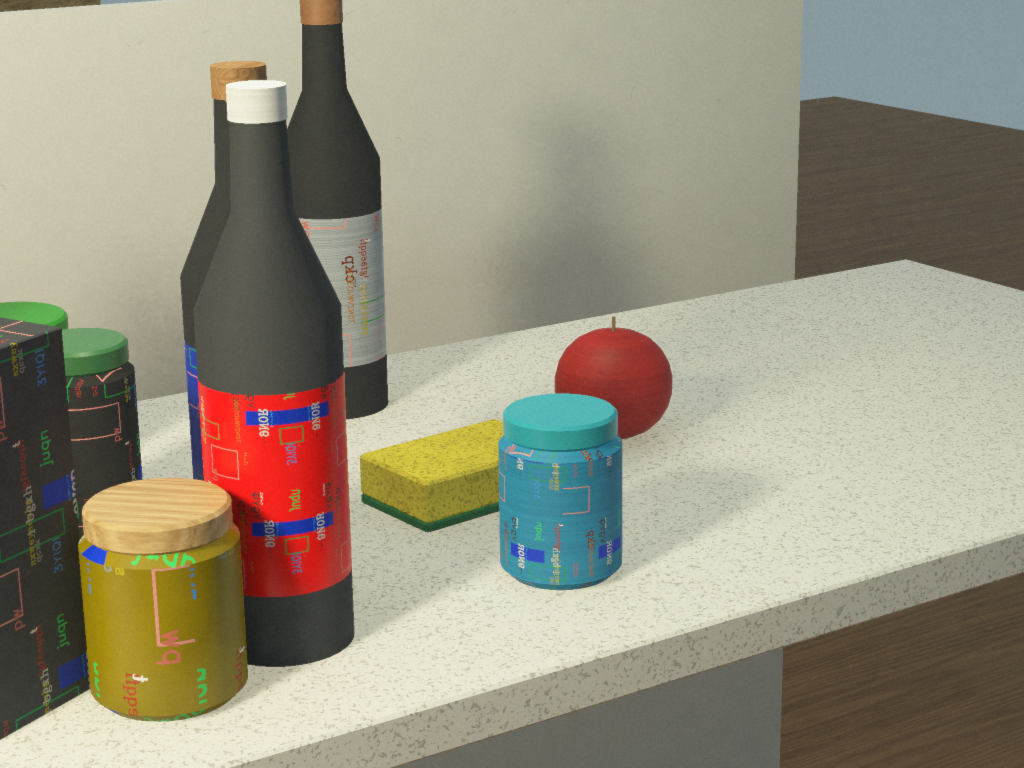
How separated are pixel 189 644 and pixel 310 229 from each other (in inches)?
19.34

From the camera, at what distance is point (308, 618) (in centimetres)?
101.6

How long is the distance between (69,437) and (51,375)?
1.39 inches

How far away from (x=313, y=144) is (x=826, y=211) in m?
4.113

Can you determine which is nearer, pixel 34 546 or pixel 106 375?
pixel 34 546

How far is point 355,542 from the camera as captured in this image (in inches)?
46.73

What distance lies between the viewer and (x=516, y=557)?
1.112 m

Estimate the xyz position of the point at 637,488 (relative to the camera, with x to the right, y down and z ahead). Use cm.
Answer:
(8.2, 6.9, 127.2)

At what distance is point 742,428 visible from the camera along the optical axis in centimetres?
138.7

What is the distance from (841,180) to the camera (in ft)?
18.881

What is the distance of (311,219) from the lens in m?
1.374

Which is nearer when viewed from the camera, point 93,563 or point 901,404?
point 93,563

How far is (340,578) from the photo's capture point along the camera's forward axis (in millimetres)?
1027

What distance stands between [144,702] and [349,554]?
142 mm

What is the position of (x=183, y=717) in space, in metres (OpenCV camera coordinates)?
(-0.163, 0.166, 0.961)

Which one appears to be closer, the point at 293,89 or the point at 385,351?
the point at 385,351

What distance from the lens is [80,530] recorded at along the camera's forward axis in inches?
46.45
